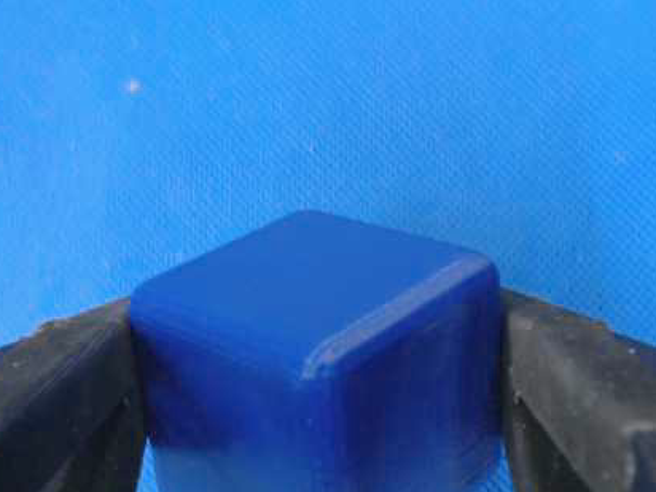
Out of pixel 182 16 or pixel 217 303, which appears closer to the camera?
pixel 217 303

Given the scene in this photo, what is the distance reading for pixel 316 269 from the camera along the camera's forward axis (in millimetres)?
137

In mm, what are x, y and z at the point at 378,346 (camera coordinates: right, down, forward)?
(6, 12, 119)

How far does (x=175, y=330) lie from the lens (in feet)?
0.422

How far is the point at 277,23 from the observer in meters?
0.214

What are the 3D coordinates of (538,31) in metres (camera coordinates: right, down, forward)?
(0.043, -0.044, 0.211)

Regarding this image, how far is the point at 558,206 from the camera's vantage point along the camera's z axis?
0.200m

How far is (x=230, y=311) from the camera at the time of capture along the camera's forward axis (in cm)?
12.7

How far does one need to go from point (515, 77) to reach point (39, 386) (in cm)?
13.1

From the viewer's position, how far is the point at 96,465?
132mm

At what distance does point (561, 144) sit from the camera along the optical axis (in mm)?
204

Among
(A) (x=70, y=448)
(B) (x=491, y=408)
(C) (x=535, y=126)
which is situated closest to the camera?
(A) (x=70, y=448)

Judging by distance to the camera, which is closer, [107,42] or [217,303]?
[217,303]

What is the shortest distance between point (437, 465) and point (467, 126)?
0.295 feet

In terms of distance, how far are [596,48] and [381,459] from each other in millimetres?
118

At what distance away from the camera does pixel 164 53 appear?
8.41 inches

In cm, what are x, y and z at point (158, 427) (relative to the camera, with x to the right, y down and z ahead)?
(-2.3, 2.4, 13.8)

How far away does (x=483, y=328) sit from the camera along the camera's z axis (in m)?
0.135

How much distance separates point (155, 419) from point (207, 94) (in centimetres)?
9.1

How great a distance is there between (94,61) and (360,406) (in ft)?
0.403

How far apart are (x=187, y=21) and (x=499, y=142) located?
6.9 centimetres

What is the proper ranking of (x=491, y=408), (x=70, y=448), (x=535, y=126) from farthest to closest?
1. (x=535, y=126)
2. (x=491, y=408)
3. (x=70, y=448)
